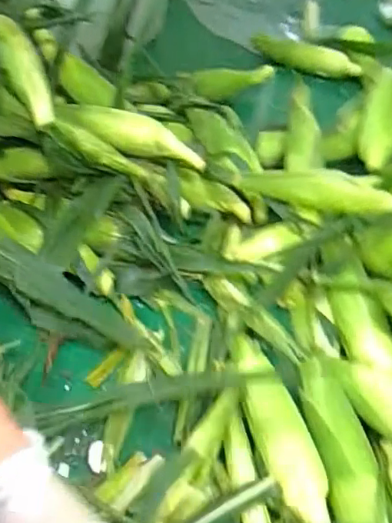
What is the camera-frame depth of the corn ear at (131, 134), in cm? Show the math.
Opposite edges: (57, 110), (204, 169)
Physical size parallel to the image plane ≈ 21.3 cm
Apparent size = sqrt((204 - 57)^2 + (169 - 110)^2) = 158 px
Focal length ≈ 550 px
Depth = focal length * physical size / apparent size = 550 * 21.3 / 158 = 74.1 cm
